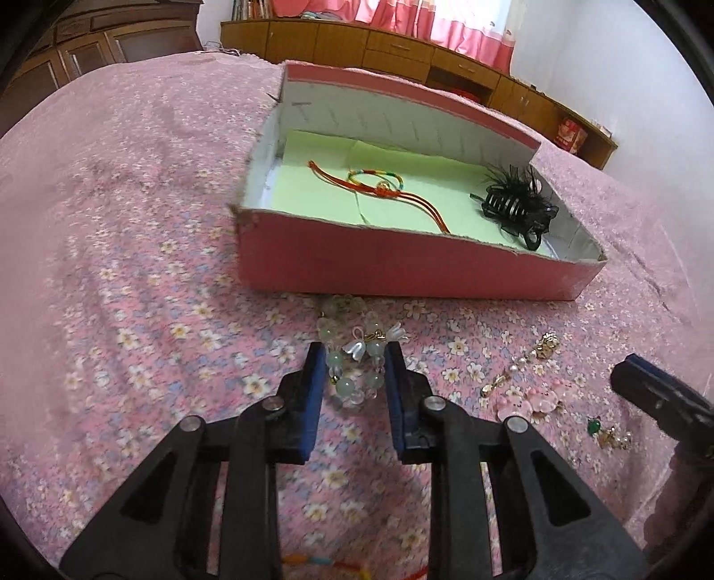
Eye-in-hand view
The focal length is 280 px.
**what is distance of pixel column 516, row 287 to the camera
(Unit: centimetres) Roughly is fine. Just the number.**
15

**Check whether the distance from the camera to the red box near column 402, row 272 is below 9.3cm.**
no

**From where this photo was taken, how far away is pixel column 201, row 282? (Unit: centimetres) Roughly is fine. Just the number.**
13

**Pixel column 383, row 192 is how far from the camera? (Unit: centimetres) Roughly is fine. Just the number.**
20

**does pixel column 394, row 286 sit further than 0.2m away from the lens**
no

